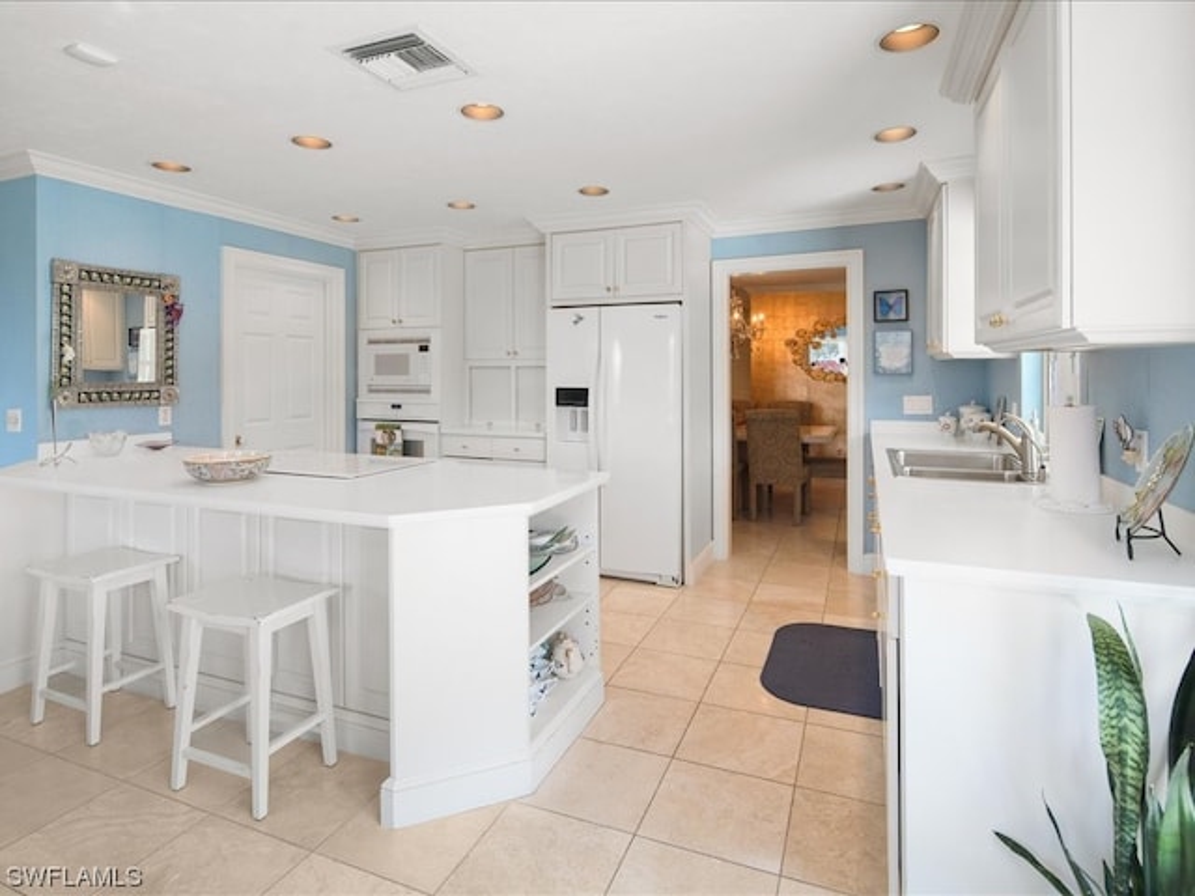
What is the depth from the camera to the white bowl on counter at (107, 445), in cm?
321.7
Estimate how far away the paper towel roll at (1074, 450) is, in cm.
198.1
